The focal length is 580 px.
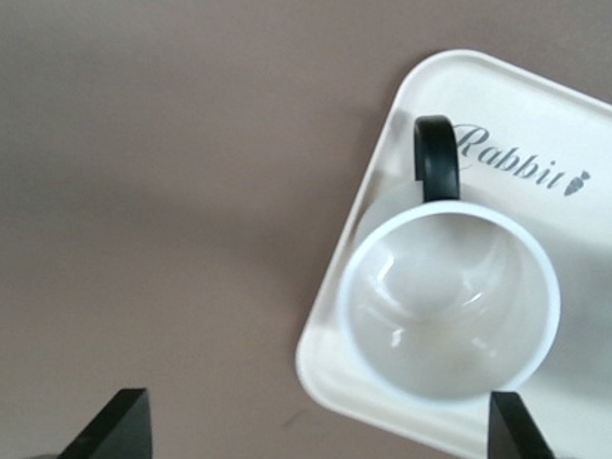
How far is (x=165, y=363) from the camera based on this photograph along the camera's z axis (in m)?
0.36

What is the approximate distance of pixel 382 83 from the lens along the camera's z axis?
305mm

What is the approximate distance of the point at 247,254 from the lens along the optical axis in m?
0.34

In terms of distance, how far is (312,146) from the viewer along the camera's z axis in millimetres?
319

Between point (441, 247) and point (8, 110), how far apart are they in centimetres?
25.6

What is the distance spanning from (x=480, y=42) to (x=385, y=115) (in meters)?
0.06

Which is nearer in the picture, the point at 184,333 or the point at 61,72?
the point at 61,72

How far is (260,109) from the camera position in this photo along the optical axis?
31.7 cm

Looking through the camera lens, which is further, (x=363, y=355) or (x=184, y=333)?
(x=184, y=333)

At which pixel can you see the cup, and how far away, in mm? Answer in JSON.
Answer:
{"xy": [453, 302], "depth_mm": 329}

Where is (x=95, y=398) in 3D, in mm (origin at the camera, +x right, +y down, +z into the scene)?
(-131, 106, 378)

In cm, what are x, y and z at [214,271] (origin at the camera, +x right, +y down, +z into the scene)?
(-5.3, 2.4, 34.6)

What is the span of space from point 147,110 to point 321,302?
14.5 cm

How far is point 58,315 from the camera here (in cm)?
36.5

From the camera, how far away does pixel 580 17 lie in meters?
0.28

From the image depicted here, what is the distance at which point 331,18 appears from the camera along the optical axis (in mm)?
299

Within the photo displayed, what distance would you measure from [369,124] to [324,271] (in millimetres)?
89

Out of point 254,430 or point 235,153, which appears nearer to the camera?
point 235,153
